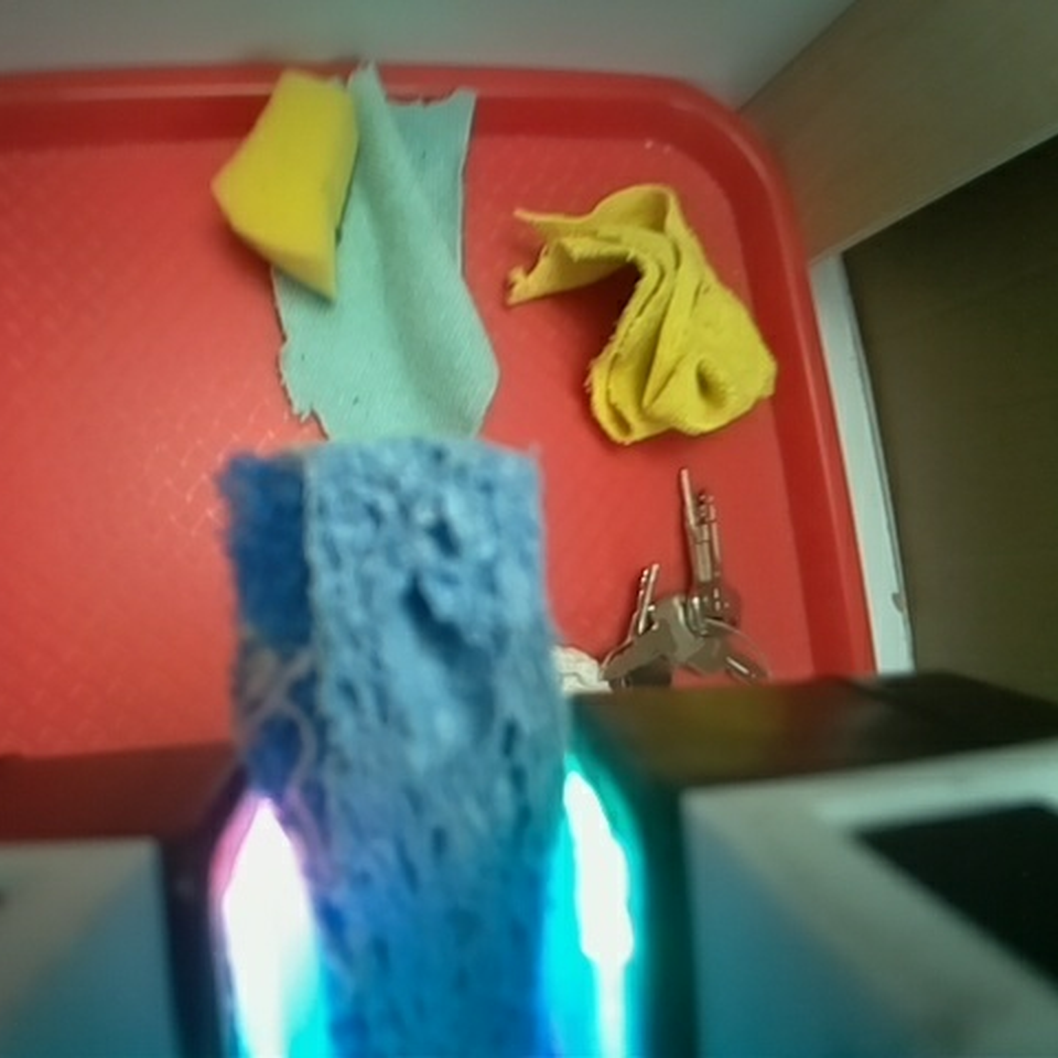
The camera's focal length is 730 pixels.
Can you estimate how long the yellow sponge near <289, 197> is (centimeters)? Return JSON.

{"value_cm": 5.7}

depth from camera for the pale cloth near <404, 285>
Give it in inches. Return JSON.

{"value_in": 9.1}

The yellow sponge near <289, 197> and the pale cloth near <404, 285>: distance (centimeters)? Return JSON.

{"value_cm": 4.4}

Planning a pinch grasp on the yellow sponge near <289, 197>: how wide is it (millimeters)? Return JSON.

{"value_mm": 39}

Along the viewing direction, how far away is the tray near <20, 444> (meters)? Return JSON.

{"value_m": 0.218}

